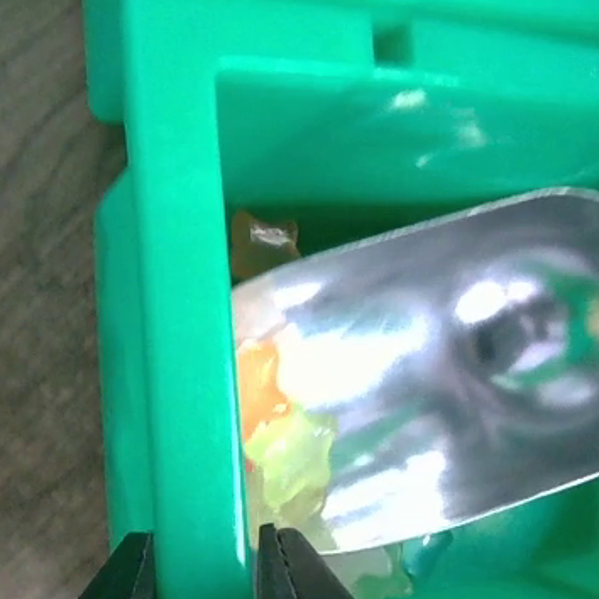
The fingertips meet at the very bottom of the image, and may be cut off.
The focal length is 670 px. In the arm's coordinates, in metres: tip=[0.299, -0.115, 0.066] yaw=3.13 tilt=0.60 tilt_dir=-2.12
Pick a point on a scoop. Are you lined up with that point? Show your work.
Scoop: pixel (476, 374)
Where the gripper would land if it went straight down: (215, 570)
Error right in the picture ≈ 0.067 m
Error up in the picture ≈ 0.028 m
Picture right, in the arm's axes = (cos(yaw), sin(yaw)) = (cos(3.13), sin(3.13)) = (-1.000, 0.012)
Picture up, in the arm's axes = (-sin(yaw), cos(yaw)) = (-0.012, -1.000)
Move = error right × picture right + error up × picture up = 0.067 × (-1.000, 0.012) + 0.028 × (-0.012, -1.000) = (-0.067, -0.027) m
Target = tip + move = (0.299, -0.115) + (-0.067, -0.027) = (0.232, -0.142) m
Length of the move = √((-0.067)² + (-0.027)²) = 0.072 m
Lined up (within 0.02 m)? 0.072 ≥ 0.02, so no
